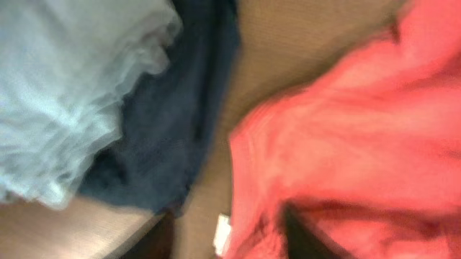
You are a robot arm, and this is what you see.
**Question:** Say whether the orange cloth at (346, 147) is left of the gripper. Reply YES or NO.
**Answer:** NO

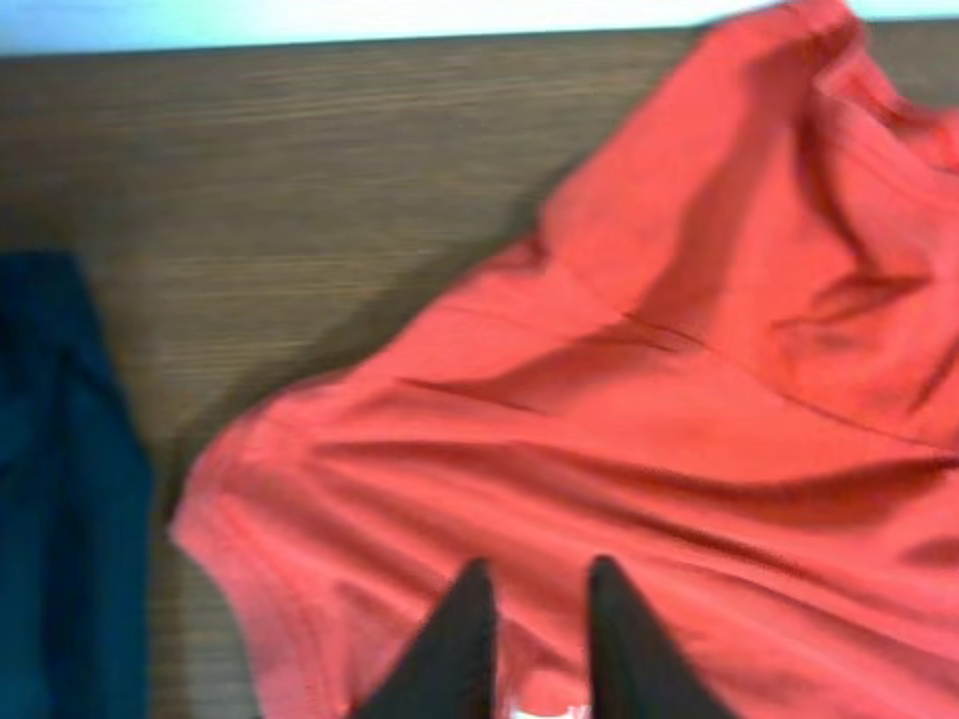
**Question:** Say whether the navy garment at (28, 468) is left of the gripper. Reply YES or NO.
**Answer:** YES

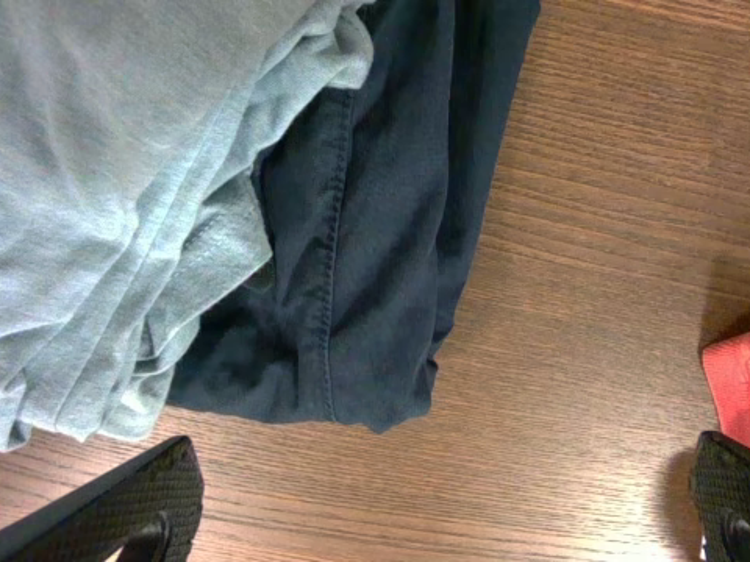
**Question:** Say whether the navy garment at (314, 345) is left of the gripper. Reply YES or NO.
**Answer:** YES

